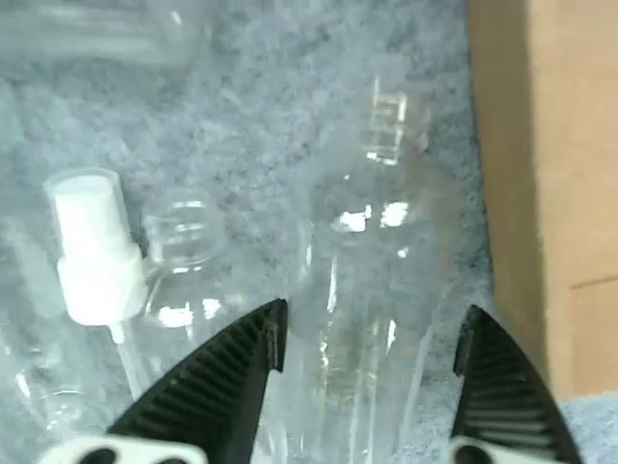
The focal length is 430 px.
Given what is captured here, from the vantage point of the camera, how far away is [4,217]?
129 millimetres

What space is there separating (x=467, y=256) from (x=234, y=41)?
0.304 feet

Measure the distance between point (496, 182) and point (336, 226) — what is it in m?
0.05

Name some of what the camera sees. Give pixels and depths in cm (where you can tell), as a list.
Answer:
- cardboard box (550, 193): 8.5 cm
- clear bottle (372, 262)

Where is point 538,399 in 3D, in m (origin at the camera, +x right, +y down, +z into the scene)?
(0.043, 0.033, 0.085)

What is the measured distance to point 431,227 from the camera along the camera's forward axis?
133 millimetres

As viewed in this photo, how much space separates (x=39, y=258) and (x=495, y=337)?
0.442 ft

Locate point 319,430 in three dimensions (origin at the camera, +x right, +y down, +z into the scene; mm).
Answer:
(0, 83, 183)

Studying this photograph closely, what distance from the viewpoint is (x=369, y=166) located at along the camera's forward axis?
0.401 feet

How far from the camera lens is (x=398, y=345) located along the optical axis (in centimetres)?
15.8

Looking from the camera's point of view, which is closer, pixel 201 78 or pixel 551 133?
pixel 551 133

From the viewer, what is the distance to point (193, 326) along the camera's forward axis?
0.498 ft

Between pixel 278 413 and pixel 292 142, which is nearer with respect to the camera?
pixel 292 142

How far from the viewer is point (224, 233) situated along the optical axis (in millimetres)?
133

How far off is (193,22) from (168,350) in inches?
4.32

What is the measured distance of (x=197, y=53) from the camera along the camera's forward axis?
4.25 inches

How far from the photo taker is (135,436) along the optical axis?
0.254 ft
